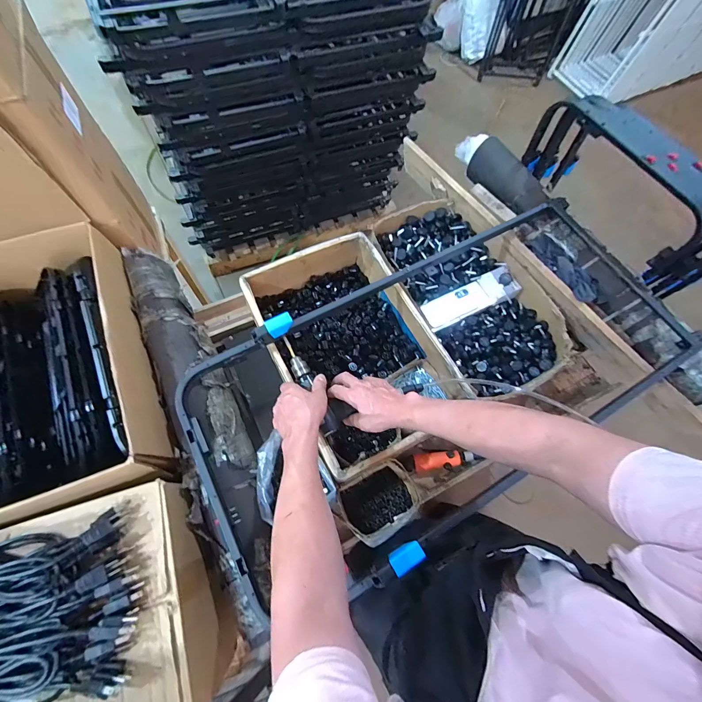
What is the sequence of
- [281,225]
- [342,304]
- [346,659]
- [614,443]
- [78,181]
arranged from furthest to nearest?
[281,225] > [342,304] > [78,181] > [614,443] > [346,659]

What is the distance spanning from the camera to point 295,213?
1.685 m

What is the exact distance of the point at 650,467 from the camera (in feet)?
1.003

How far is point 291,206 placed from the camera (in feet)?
5.467

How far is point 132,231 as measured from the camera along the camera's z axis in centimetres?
82.3

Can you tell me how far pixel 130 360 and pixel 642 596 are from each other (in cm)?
77.0

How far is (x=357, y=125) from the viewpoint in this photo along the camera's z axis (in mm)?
1791

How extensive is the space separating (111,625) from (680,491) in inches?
27.29

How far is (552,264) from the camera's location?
2.831ft

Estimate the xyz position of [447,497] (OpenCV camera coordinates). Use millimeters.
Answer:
(410, 626, 1416)

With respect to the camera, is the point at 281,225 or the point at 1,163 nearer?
the point at 1,163

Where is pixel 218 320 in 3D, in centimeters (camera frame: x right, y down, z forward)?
(-39.2, -9.1, 98.5)

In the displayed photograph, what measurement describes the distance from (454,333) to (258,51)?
104.4 cm

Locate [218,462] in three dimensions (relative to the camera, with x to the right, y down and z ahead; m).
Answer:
(-0.248, 0.209, 0.623)

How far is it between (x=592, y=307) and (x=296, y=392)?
74.9cm

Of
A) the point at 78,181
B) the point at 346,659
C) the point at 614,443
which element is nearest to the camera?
the point at 346,659

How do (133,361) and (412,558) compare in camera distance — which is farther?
(133,361)

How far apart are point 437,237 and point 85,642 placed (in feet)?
3.673

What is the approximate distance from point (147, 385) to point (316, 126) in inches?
45.33

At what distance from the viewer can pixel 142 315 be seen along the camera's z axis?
0.735m

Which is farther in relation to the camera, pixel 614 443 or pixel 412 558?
pixel 412 558

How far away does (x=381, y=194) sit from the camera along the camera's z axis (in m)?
1.833

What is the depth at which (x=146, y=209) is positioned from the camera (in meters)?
1.025
